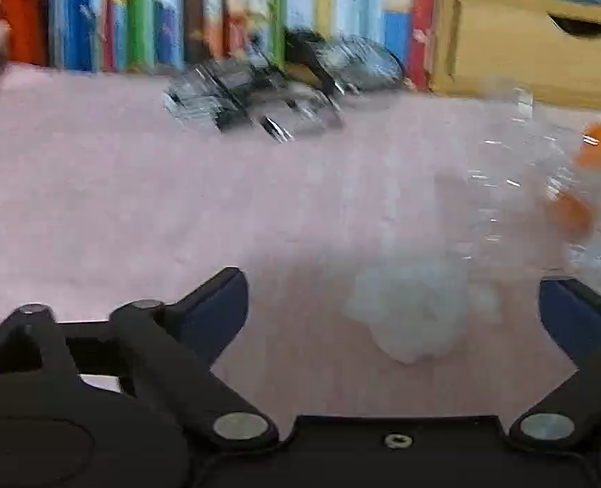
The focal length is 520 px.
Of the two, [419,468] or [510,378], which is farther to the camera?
[510,378]

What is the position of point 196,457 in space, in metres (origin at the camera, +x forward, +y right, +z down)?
(0.062, -0.014, 0.027)

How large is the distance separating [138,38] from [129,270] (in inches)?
12.55

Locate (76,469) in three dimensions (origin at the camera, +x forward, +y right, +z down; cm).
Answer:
(5.6, -2.8, 2.8)

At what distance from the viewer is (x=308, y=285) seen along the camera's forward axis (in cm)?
22.0

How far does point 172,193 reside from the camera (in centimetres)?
27.8

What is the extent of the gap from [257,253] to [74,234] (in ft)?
0.306

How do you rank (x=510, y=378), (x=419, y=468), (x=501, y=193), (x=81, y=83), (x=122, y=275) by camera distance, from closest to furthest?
(x=419, y=468)
(x=510, y=378)
(x=122, y=275)
(x=501, y=193)
(x=81, y=83)

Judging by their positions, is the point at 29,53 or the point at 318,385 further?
the point at 29,53

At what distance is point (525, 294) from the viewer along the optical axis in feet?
0.693

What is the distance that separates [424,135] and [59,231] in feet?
0.779

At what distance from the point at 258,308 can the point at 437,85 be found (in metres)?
0.302

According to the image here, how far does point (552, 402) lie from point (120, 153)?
0.973ft

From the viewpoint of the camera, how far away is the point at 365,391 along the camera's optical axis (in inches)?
6.90

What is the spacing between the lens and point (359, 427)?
67 mm

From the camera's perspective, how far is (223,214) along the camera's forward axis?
0.858 ft

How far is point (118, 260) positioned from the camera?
230mm

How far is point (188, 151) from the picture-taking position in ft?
1.032

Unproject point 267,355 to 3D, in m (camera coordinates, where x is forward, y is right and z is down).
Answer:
(0.189, -0.013, 0.041)

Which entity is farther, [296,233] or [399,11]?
[399,11]

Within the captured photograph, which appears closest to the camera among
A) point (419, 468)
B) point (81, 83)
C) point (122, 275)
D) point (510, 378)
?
point (419, 468)

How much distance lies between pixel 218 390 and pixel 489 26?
0.410m

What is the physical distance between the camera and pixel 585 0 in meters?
0.372
